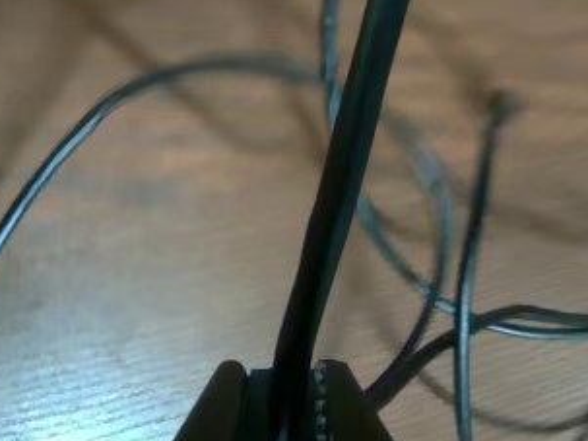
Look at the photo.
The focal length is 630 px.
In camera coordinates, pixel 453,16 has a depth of 11.1in.
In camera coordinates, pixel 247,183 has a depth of 9.7in.
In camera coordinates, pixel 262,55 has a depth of 9.6in.
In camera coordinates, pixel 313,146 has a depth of 10.1in.
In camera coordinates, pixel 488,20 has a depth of 11.5in.
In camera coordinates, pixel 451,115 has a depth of 11.3in.
